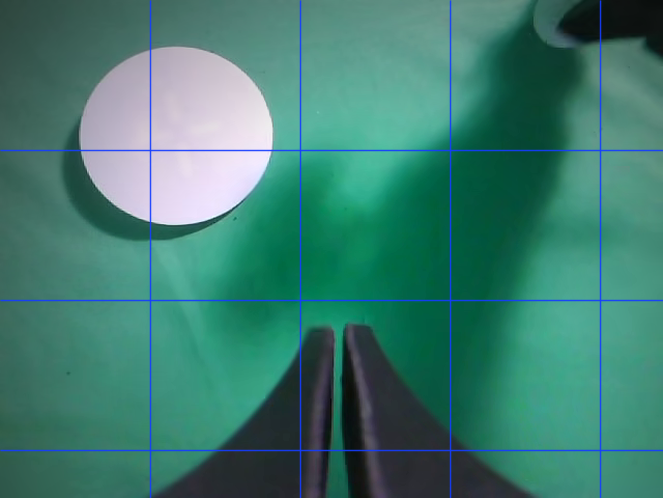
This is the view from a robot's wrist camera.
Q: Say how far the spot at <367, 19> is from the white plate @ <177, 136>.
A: The distance is about 14.8 cm.
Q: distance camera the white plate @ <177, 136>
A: Roughly 32.7 cm.
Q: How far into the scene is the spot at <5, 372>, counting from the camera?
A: The camera is 31.0 cm from the spot at <5, 372>.
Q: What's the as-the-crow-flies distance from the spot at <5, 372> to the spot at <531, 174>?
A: I'd say 34.3 cm.
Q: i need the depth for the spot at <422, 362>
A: Depth: 30.0 cm.
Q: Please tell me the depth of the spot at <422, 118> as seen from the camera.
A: Approximately 32.9 cm.
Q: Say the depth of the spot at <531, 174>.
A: Close to 31.8 cm.
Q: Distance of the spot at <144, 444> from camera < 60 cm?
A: Yes
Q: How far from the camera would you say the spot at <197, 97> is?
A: The camera is 33.2 cm from the spot at <197, 97>.
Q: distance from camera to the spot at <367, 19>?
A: Depth: 34.5 cm.
